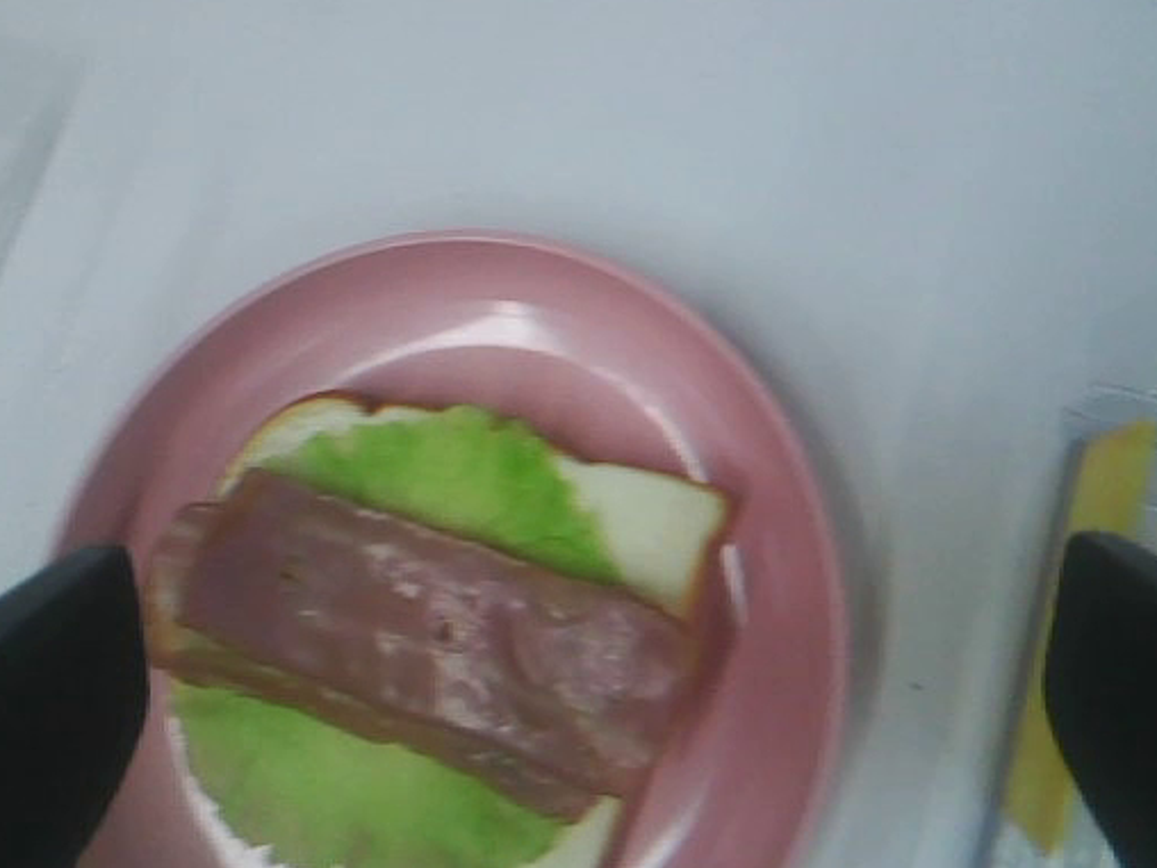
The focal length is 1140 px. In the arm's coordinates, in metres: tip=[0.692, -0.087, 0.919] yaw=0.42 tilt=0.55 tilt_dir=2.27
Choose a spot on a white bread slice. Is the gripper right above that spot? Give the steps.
White bread slice: at (663, 520)
Spot straight below the gripper: (683, 560)
Gap right in the image ≈ -0.004 m
Gap up in the image ≈ 0.010 m
Image right, in the arm's axes = (cos(yaw), sin(yaw)) = (cos(0.42), sin(0.42)) = (0.913, 0.408)
Image up, in the arm's axes = (-sin(yaw), cos(yaw)) = (-0.408, 0.913)
Move = gap right * image right + gap up * image up = -0.004 * (0.913, 0.408) + 0.010 * (-0.408, 0.913) = (-0.008, 0.007) m
New position = tip + move = (0.692, -0.087) + (-0.008, 0.007) = (0.684, -0.080) m
Length of the move = sqrt((-0.008)^2 + 0.007^2) = 0.011 m
Lined up (within 0.02 m)? 0.011 < 0.02, so yes
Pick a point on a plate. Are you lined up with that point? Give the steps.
Plate: at (522, 326)
Spot straight below the gripper: (683, 560)
Gap right in the image ≈ -0.045 m
Gap up in the image ≈ 0.063 m
Image right, in the arm's axes = (cos(yaw), sin(yaw)) = (cos(0.42), sin(0.42)) = (0.913, 0.408)
Image up, in the arm's axes = (-sin(yaw), cos(yaw)) = (-0.408, 0.913)
Move = gap right * image right + gap up * image up = -0.045 * (0.913, 0.408) + 0.063 * (-0.408, 0.913) = (-0.067, 0.039) m
New position = tip + move = (0.692, -0.087) + (-0.067, 0.039) = (0.625, -0.048) m
Length of the move = sqrt((-0.067)^2 + 0.039^2) = 0.078 m
Lined up (within 0.02 m)? 0.078 >= 0.02, so no
